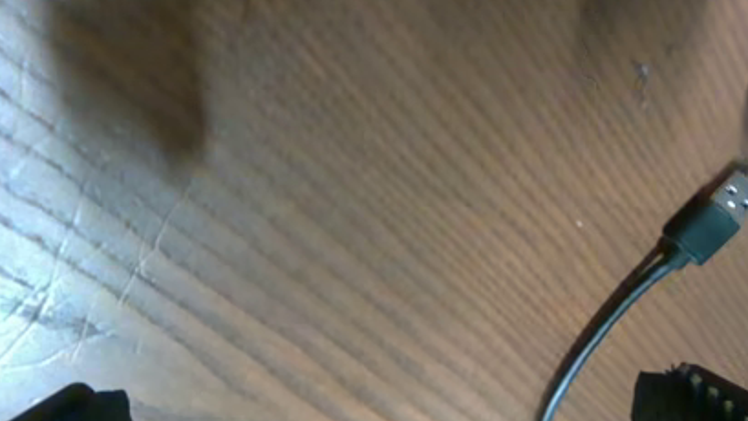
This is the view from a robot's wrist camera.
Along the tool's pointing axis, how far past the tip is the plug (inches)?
3.8 inches
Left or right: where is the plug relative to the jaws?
Right
